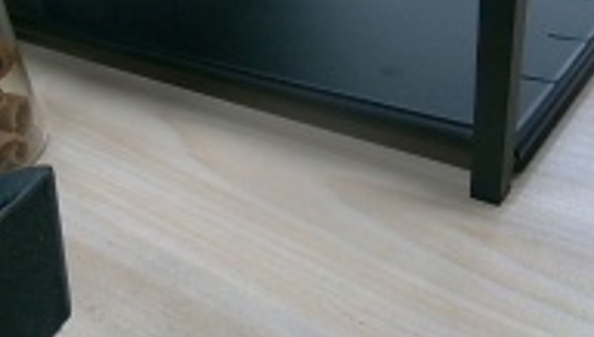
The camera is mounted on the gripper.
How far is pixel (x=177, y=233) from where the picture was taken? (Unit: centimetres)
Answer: Pixel (x=177, y=233) appears at a camera distance of 14.7 cm.
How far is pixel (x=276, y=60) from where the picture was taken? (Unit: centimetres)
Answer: Pixel (x=276, y=60) appears at a camera distance of 19.5 cm.
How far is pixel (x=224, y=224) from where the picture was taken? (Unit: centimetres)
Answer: Pixel (x=224, y=224) appears at a camera distance of 14.8 cm.
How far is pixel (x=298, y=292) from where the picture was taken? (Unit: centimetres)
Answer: Pixel (x=298, y=292) appears at a camera distance of 12.9 cm.
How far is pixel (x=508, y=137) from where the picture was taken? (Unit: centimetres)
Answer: Pixel (x=508, y=137) appears at a camera distance of 13.4 cm.
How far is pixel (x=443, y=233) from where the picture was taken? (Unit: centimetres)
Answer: Pixel (x=443, y=233) appears at a camera distance of 13.8 cm.
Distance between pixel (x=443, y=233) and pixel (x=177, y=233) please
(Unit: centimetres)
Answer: The distance of pixel (x=443, y=233) from pixel (x=177, y=233) is about 5.6 cm.
